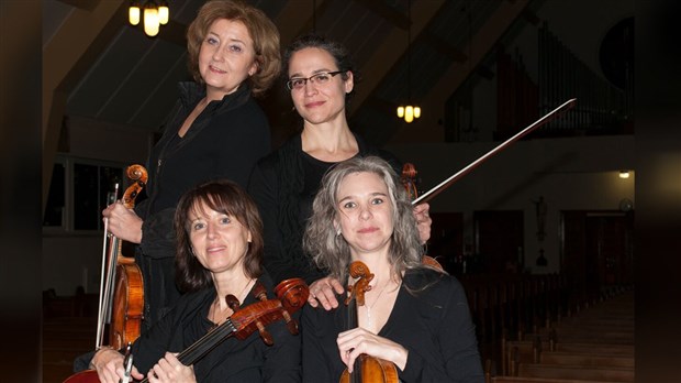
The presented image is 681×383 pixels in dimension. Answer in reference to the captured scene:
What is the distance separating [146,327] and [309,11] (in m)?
7.87

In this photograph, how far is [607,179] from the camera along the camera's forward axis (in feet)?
49.2

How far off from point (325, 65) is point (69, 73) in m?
6.33

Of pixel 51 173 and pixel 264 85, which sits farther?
pixel 51 173

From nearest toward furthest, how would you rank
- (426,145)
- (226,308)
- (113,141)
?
(226,308), (113,141), (426,145)

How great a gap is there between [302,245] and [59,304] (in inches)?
217

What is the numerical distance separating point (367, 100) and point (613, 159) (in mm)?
4202

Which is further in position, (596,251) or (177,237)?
(596,251)

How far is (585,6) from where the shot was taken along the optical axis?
16.0 m

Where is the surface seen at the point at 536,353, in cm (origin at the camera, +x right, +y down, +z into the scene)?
(92, 76, 412)

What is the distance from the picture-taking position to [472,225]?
1553cm

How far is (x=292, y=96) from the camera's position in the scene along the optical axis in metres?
2.12

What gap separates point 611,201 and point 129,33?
942cm

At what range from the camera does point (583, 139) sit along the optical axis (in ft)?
47.5

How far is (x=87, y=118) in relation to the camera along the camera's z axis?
953 centimetres

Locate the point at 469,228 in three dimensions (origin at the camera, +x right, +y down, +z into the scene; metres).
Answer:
(2.27, 0.65, 15.56)

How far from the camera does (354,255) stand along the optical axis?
1.98m

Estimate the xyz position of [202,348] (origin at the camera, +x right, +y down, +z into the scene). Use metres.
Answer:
(-0.27, 0.31, 1.72)

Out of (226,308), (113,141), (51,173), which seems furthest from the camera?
(113,141)

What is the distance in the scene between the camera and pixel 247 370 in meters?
1.84

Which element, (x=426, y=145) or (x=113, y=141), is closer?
(x=113, y=141)

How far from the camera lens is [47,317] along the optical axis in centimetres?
677

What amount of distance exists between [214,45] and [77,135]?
7.69m
